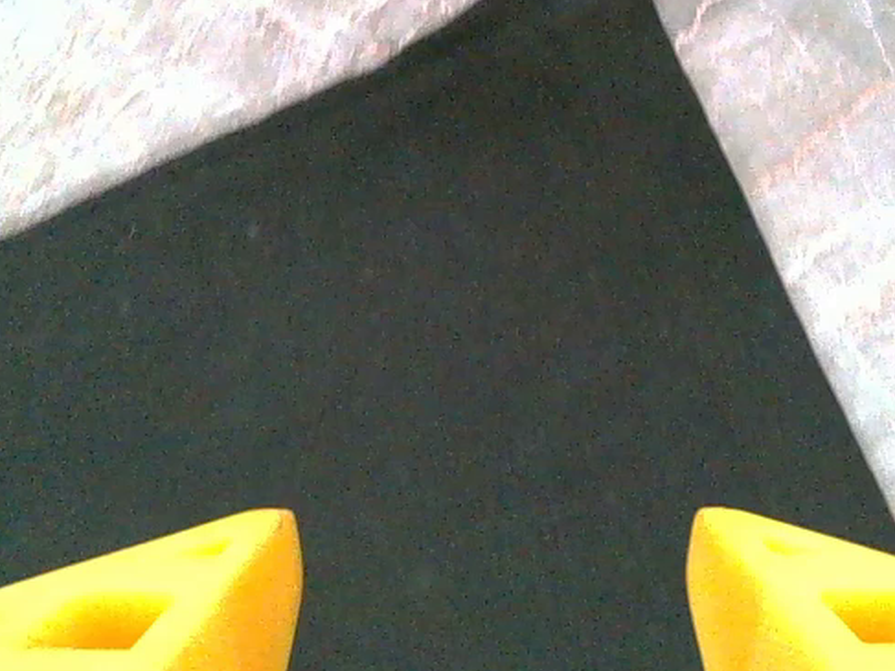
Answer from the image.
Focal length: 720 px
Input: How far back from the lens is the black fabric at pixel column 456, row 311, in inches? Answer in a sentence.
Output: That's 6.4 inches.
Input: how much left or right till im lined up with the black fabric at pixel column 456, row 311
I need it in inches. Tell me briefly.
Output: Should be 0.3 inches to the left.
